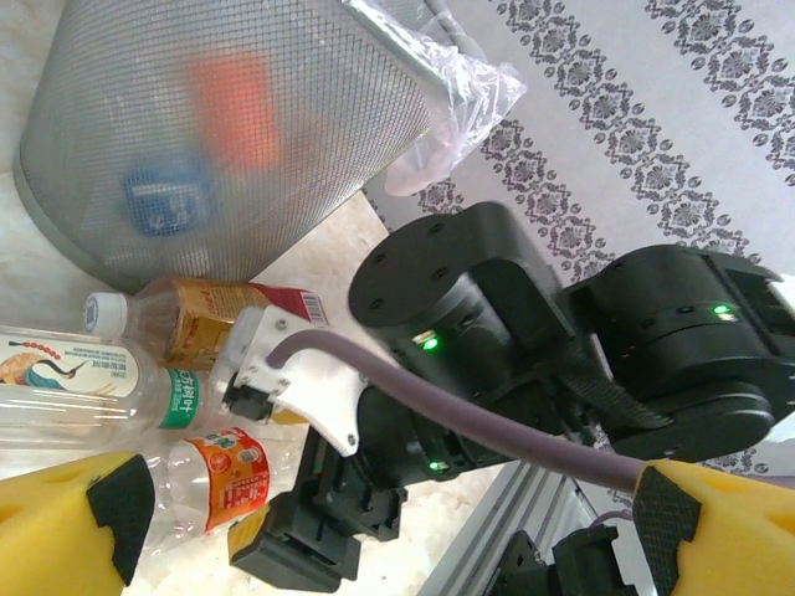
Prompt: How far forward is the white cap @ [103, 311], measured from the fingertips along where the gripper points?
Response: Something like 0.203 m.

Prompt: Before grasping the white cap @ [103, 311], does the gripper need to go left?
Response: yes

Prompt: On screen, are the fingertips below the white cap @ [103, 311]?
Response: Yes.

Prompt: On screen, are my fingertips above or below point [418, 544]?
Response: The fingertips appear above point [418, 544] in the image.

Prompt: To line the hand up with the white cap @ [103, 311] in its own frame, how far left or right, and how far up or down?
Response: You'd move 0.183 m to the left and 0.068 m down.

